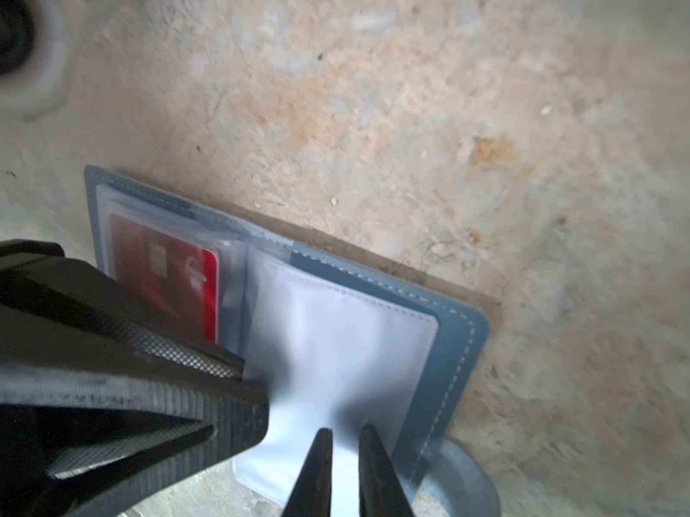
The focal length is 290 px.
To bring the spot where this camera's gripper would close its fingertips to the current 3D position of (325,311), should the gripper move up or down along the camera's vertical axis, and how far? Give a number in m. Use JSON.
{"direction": "up", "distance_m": 0.041}

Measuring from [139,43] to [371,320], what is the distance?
0.389 ft

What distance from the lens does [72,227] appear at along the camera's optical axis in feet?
0.474

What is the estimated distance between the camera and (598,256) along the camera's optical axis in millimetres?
66

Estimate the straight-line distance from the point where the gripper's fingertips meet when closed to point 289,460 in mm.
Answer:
29

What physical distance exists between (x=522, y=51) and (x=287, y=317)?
0.086 metres

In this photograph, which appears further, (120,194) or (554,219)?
(120,194)

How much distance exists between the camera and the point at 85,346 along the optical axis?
6.8cm

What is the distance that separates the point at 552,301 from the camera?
0.231 ft

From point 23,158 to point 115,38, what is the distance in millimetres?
94

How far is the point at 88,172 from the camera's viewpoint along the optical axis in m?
0.118

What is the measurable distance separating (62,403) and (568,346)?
0.391ft

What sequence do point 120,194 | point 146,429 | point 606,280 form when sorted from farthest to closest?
point 120,194 > point 146,429 > point 606,280

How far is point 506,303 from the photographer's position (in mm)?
74

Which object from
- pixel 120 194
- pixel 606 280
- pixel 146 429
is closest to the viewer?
pixel 606 280

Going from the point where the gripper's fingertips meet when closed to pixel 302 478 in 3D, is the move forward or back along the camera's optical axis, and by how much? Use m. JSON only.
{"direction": "back", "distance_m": 0.026}

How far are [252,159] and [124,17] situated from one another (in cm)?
6.6

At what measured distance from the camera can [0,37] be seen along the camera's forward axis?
0.069 m

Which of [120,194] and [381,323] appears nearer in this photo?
[381,323]

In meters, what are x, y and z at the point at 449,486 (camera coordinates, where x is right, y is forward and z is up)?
(0.033, 0.087, -0.067)

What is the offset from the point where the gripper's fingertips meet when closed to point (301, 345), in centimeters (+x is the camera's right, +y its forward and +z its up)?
(-1.2, 0.3, 3.0)

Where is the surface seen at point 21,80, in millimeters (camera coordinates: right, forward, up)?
(-81, 75, 42)

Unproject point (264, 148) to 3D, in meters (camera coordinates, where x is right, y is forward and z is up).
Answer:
(-0.026, 0.093, 0.032)

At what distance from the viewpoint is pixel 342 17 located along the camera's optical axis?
0.077 metres

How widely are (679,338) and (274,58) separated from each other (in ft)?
0.386

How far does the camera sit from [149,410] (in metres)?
0.071
